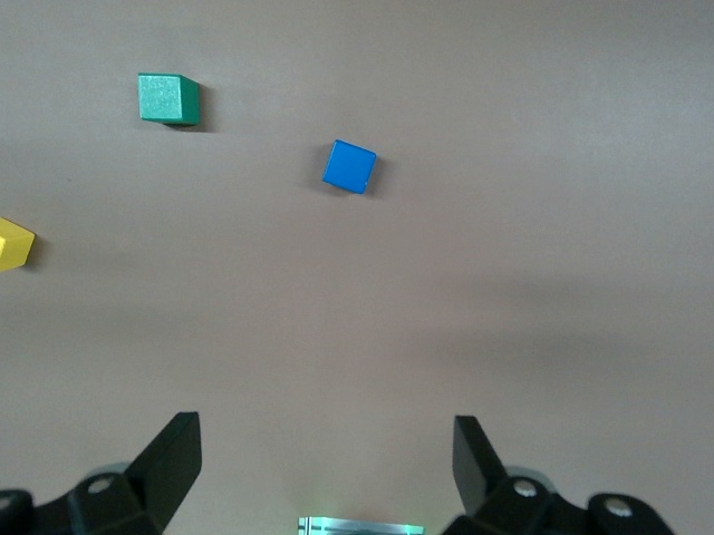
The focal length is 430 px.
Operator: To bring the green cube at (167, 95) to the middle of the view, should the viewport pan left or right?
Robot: left
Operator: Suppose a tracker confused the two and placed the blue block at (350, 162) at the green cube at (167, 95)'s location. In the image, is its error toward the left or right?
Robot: left
